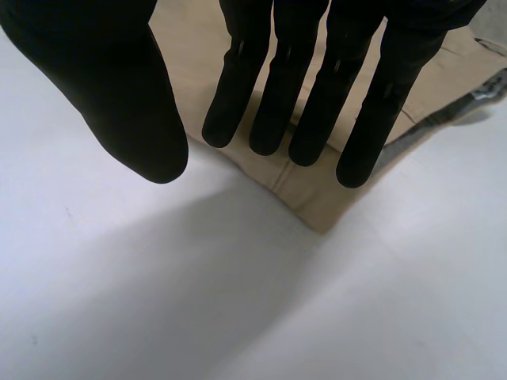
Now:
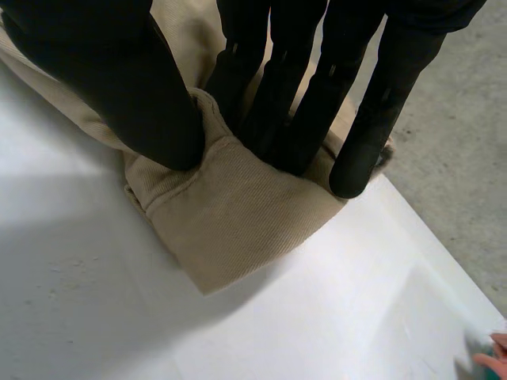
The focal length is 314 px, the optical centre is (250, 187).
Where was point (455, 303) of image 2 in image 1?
out of view
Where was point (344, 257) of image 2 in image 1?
[475, 171]
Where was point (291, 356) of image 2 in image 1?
[439, 231]
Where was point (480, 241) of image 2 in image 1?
out of view
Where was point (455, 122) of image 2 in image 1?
out of view
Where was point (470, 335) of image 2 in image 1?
out of view
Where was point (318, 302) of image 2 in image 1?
[455, 202]
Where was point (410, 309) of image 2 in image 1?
out of view
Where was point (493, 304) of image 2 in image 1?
out of view
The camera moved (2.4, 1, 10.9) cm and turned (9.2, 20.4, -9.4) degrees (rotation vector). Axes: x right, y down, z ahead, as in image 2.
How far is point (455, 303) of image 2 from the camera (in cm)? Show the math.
Match in image 1: out of view, so can't triangulate
Estimated depth ~ 34.9 cm
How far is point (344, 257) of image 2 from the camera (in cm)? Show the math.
Match in image 1: (475, 171)
Lens distortion: small
Without the rotation = (475, 171) rotated by (-9.2, -20.4, 9.4) degrees = (333, 244)
Parallax in y = 244 - 257 = -13 px
Pixels from centre = 244 - 187 = 57 px
Depth = (focal length * move down - pixels from centre * move ahead) / parallax = (314 * 1 - 57 * 10.9) / (-13) = (314 - 621.3) / (-13) = -307.3 / (-13) = 23.6 cm
